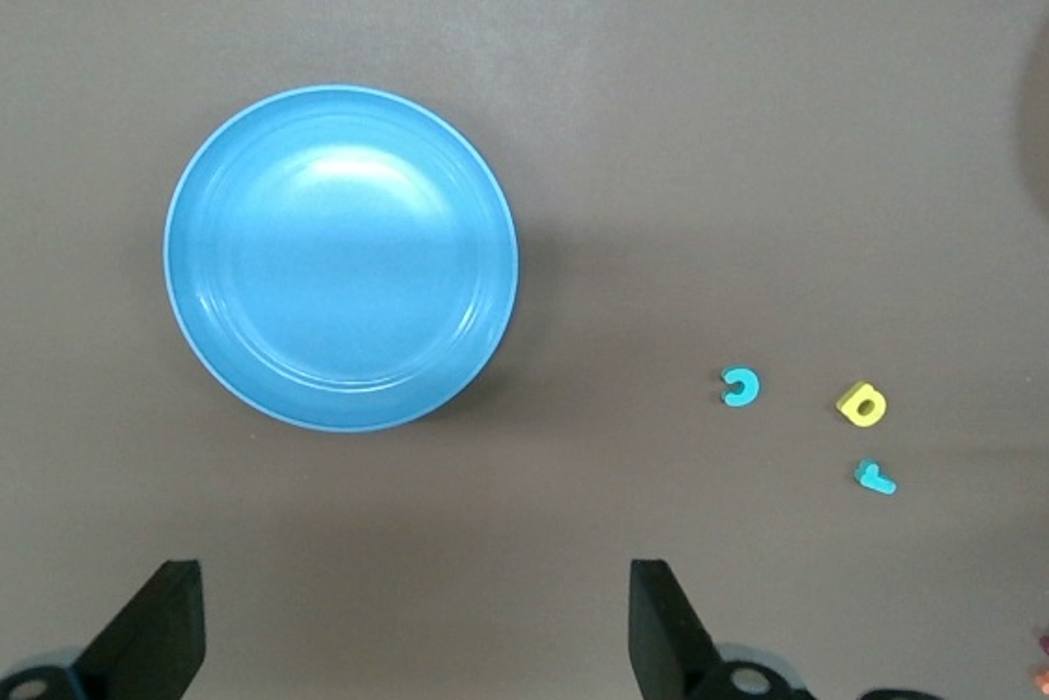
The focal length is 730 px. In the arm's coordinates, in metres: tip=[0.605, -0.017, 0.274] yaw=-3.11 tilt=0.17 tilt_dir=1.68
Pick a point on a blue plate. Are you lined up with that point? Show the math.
Blue plate: at (234, 182)
Where the gripper would land: (440, 287)
Offset right in the image ≈ -0.116 m
Offset up in the image ≈ 0.066 m
Image right, in the arm's axes = (cos(yaw), sin(yaw)) = (cos(-3.11), sin(-3.11)) = (-1.000, -0.032)
Image up, in the arm's axes = (-sin(yaw), cos(yaw)) = (0.032, -1.000)
Move = offset right × image right + offset up × image up = -0.116 × (-1.000, -0.032) + 0.066 × (0.032, -1.000) = (0.118, -0.062) m
Target = tip + move = (0.605, -0.017) + (0.118, -0.062) = (0.723, -0.079) m
Length of the move = √(0.118² + (-0.062)²) = 0.133 m
Lined up (within 0.02 m)? 0.133 ≥ 0.02, so no
